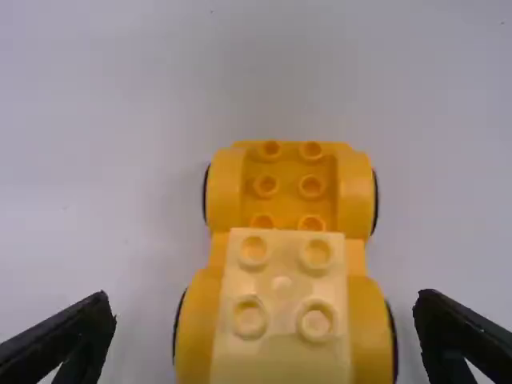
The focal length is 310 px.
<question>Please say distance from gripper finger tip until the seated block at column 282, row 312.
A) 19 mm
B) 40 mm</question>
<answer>A)</answer>
